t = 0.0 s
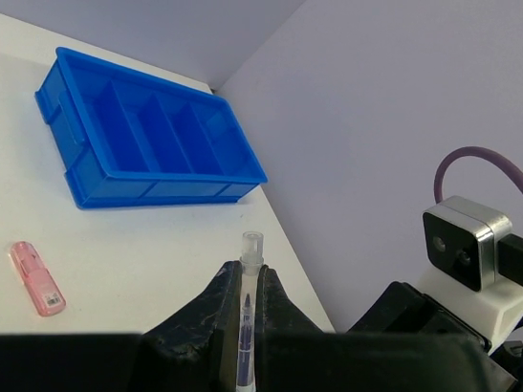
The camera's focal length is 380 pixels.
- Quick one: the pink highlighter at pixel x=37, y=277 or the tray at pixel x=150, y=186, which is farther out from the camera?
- Of the pair the tray at pixel x=150, y=186 and the pink highlighter at pixel x=37, y=277, the one farther out is the tray.
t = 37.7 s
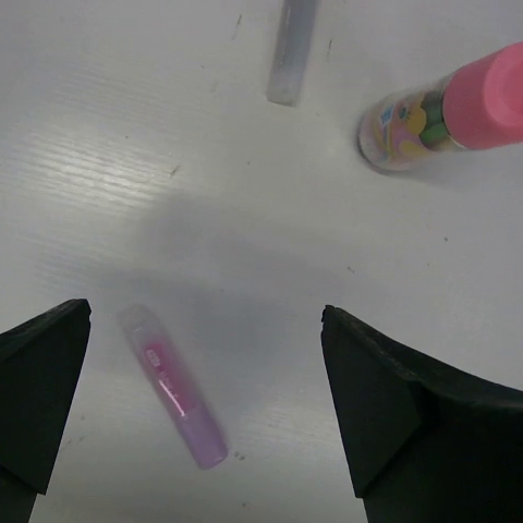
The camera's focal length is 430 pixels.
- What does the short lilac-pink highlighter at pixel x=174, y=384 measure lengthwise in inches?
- Along its longest axis, the short lilac-pink highlighter at pixel x=174, y=384 measures 4.9 inches.
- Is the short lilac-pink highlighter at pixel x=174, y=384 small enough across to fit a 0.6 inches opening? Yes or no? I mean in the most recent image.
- no
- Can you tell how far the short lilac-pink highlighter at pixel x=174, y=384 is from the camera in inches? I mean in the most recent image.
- In camera coordinates, the short lilac-pink highlighter at pixel x=174, y=384 has a depth of 11.4 inches.
